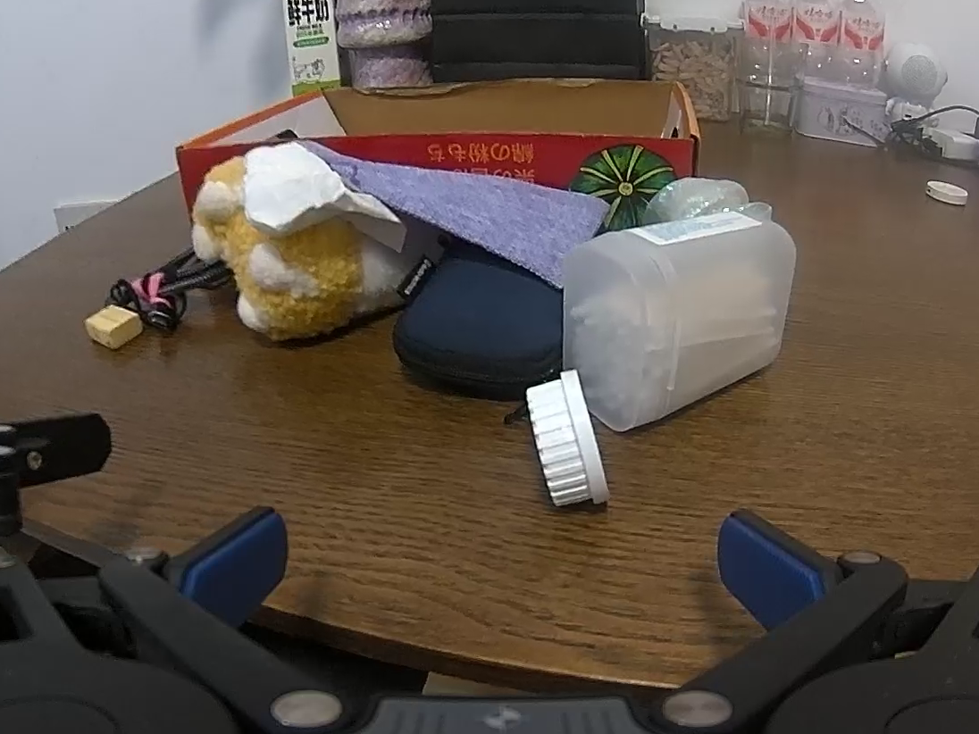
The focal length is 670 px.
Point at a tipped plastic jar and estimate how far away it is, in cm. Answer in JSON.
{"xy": [679, 321], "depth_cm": 21.7}
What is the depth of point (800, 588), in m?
0.096
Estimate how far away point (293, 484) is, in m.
0.223
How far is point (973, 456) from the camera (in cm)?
21.1
